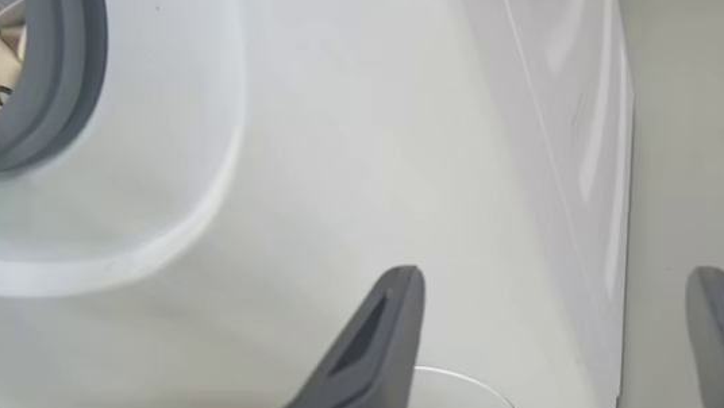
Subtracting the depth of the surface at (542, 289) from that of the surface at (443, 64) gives -73 millimetres.
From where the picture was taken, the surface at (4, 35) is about 355 millimetres away.
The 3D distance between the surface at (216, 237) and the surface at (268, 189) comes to 51 millimetres.
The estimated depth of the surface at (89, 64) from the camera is 311 millimetres.
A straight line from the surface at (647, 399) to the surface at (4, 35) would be 429 millimetres long.
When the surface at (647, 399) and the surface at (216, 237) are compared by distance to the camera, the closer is the surface at (216, 237).
